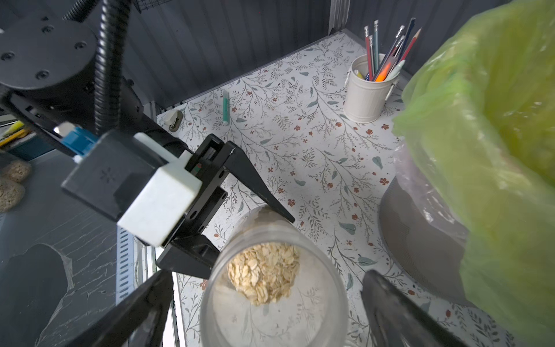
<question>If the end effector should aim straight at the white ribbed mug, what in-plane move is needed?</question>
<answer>209 millimetres to the right, 37 millimetres up</answer>
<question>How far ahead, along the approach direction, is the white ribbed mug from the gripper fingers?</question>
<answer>383 millimetres</answer>
